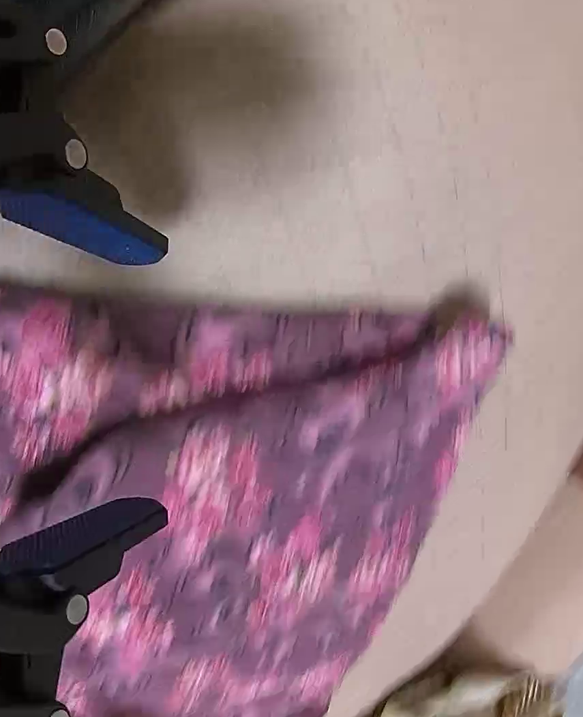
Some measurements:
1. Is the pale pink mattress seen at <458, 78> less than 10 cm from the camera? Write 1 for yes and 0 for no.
0
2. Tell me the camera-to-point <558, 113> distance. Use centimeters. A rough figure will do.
Roughly 27 cm
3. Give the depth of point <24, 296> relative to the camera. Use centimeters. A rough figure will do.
Roughly 15 cm
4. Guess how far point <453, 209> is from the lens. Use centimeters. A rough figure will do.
Roughly 24 cm
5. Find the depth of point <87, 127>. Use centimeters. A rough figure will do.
Roughly 14 cm
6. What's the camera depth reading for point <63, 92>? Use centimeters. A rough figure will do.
Roughly 13 cm
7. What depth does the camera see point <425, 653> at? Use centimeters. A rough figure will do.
Roughly 52 cm
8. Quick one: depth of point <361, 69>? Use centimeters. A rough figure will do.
Roughly 19 cm
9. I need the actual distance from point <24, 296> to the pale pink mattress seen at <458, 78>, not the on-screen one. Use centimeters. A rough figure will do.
Roughly 28 cm
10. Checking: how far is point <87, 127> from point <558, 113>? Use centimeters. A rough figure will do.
Roughly 37 cm
